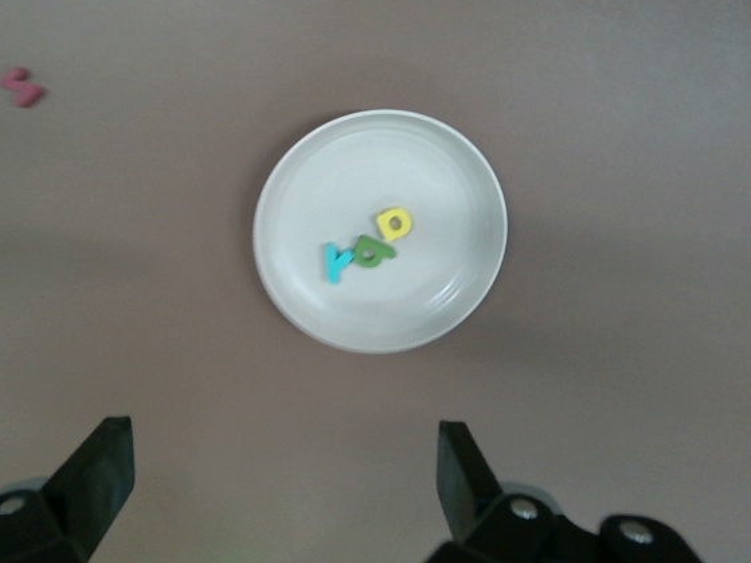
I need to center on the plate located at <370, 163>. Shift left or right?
Right

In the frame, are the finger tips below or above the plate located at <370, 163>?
Below

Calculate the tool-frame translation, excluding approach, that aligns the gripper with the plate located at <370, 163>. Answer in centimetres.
4.9 centimetres to the right, 9.3 centimetres up

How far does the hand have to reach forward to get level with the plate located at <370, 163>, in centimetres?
25.8 centimetres

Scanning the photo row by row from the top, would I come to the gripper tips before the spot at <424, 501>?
Yes

